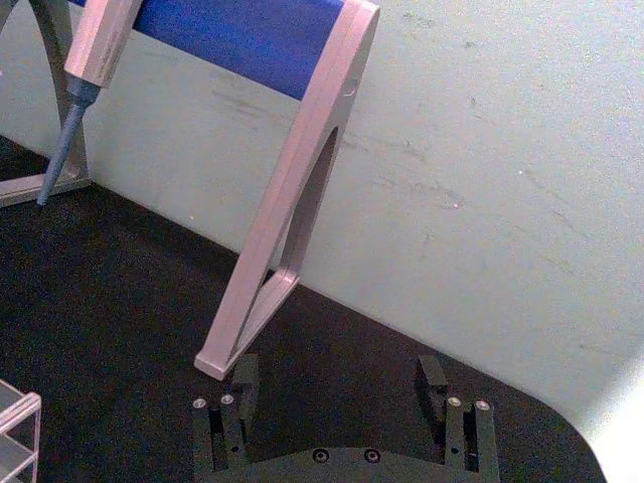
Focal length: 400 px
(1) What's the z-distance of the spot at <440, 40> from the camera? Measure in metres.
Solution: ~0.340 metres.
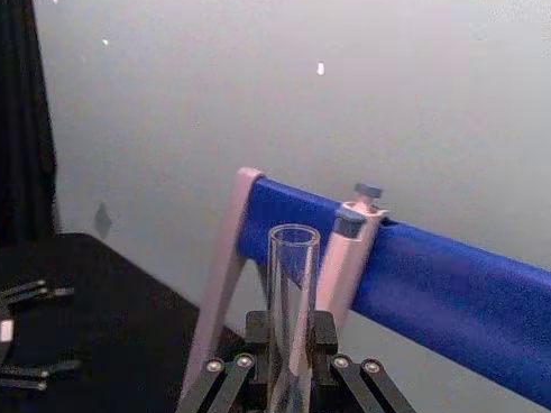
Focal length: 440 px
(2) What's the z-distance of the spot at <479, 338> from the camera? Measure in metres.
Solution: ~0.259 metres.
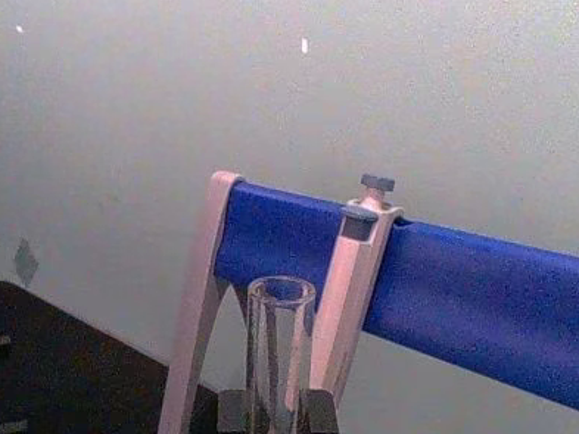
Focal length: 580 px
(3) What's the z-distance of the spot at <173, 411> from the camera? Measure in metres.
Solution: ~0.412 metres.
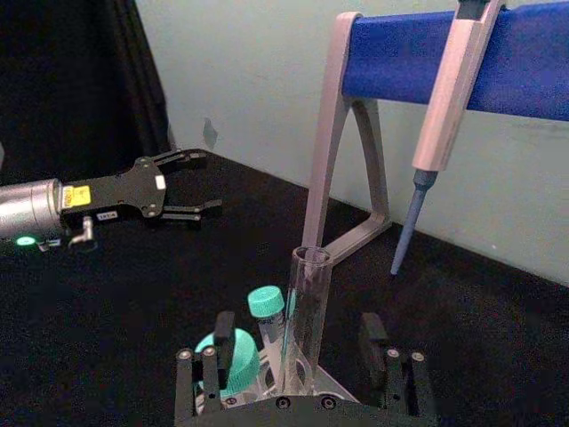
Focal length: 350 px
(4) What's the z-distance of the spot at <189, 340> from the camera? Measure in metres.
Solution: ~0.340 metres.
